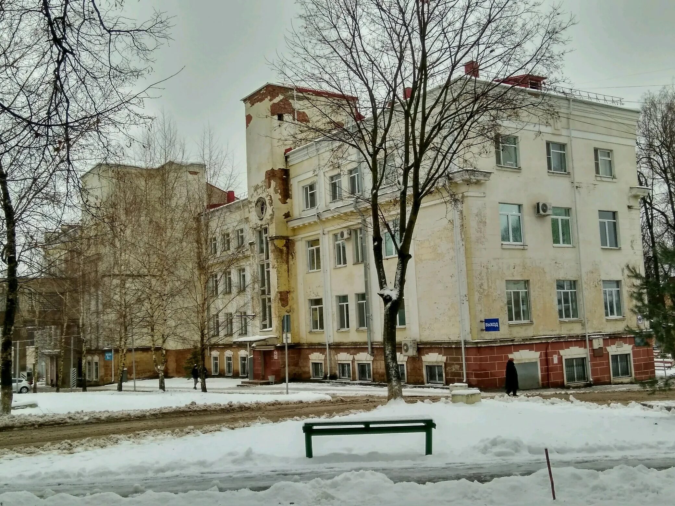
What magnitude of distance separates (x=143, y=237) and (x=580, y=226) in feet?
74.0

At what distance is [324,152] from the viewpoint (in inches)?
1398

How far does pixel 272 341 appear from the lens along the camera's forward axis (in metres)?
37.6

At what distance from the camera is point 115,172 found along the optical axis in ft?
35.1

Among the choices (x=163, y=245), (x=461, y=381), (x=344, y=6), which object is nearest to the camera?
(x=344, y=6)

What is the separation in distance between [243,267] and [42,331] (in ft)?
44.1

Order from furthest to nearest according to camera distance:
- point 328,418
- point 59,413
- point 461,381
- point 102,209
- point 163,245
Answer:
1. point 163,245
2. point 461,381
3. point 59,413
4. point 328,418
5. point 102,209

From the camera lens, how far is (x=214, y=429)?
1423cm

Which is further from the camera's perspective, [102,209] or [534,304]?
[534,304]

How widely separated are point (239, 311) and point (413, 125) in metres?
25.3

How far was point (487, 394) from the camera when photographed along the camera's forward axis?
933 inches

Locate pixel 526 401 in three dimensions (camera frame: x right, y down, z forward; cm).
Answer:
(483, 379, 1681)

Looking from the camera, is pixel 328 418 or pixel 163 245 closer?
pixel 328 418

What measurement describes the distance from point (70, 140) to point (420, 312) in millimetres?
22971

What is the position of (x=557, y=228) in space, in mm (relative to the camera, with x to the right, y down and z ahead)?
(10339, -1135, 30891)

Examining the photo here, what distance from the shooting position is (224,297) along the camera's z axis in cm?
4688

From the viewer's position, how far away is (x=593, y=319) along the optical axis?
31.0 metres

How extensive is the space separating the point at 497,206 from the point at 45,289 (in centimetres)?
1903

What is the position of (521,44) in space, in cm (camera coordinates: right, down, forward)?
(471, -535, 1689)

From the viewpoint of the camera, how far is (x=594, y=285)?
103 feet

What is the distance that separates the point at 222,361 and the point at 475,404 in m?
35.2

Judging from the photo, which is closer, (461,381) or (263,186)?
(461,381)

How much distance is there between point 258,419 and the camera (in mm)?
15555
